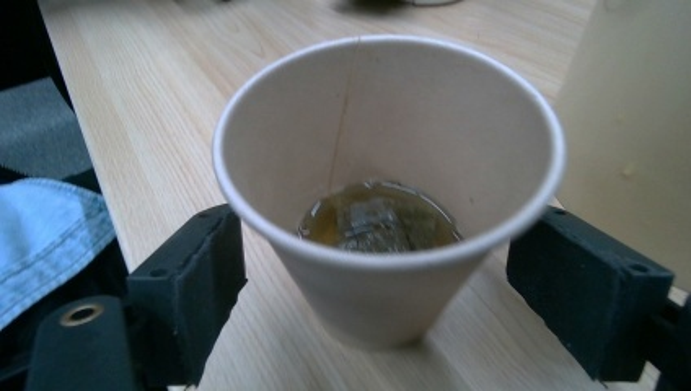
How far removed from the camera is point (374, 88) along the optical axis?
96mm

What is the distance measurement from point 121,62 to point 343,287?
0.926 ft

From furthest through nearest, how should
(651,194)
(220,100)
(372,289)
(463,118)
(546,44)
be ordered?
(546,44)
(220,100)
(651,194)
(463,118)
(372,289)

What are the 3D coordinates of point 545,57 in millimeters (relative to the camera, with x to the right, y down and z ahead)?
(135, -93, 238)

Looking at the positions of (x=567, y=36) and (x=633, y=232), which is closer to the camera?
(x=633, y=232)

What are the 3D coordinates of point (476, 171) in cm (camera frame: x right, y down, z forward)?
(3.5, -0.6, 9.4)

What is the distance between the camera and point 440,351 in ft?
0.408

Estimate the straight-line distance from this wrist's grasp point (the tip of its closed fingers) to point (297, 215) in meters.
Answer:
0.024

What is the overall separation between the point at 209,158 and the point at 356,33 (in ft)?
0.504

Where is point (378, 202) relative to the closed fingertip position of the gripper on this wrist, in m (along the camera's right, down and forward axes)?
(0.003, -0.004, 0.006)

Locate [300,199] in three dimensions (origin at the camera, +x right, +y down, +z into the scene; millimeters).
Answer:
(-14, 1, 112)

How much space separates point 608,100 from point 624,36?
2.1 centimetres

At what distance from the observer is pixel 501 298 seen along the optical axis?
0.135m

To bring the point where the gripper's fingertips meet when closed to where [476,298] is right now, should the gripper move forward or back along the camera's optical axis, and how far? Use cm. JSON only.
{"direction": "forward", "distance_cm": 2.3}

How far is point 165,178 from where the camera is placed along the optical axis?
18.4cm

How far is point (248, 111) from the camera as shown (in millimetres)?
80

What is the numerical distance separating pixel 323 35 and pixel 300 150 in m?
0.205

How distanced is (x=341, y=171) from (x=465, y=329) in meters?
0.073

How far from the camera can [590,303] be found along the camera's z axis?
0.070 meters

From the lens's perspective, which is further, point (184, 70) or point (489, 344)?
point (184, 70)

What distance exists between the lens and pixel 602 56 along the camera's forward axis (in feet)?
0.422

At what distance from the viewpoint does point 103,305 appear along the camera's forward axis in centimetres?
6.2

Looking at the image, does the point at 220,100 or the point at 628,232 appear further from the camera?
the point at 220,100

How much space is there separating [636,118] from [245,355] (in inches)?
6.13

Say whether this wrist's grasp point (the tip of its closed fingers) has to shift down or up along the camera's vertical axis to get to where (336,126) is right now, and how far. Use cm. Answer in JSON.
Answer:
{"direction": "up", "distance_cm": 2.6}

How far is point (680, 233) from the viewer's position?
0.121 metres

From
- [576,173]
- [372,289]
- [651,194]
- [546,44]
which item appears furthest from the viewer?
[546,44]
